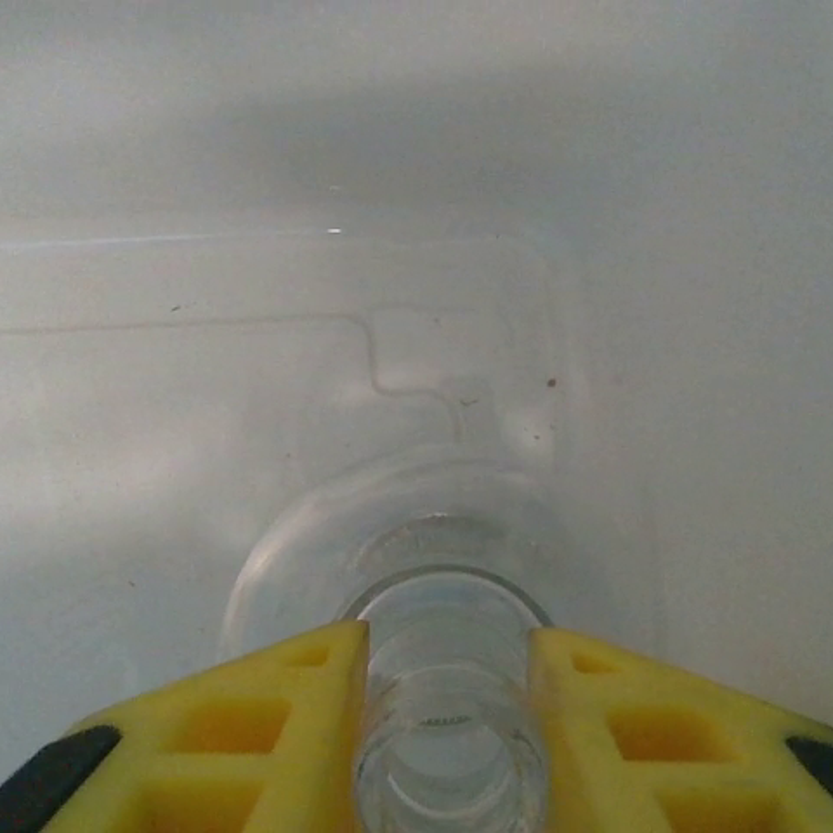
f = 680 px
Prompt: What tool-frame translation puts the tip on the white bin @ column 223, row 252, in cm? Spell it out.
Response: Left six centimetres, up three centimetres and forward ten centimetres

